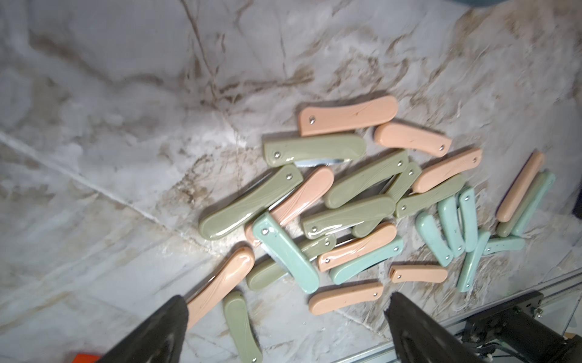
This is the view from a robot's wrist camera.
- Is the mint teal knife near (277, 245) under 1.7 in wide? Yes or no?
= yes
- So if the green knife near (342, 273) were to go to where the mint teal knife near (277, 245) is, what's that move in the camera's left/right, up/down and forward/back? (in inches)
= 2.7 to the left, 1.6 up, 1.7 back
